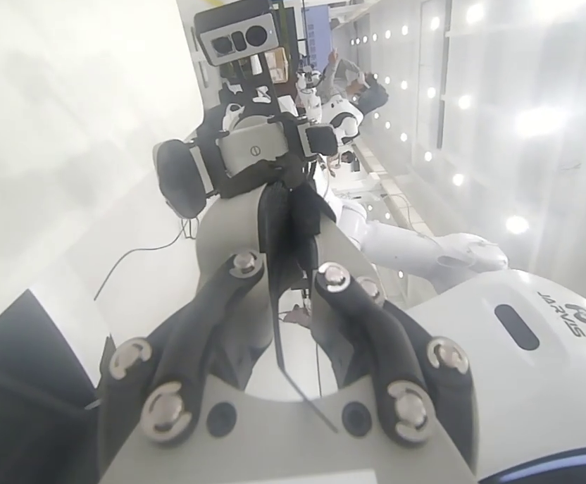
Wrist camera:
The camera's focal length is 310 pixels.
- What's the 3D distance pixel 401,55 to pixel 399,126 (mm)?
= 1484
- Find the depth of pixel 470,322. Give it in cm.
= 45.9
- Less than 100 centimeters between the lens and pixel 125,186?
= Yes
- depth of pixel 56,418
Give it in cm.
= 66.2
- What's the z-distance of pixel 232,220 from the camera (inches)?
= 4.6
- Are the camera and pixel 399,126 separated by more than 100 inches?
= Yes
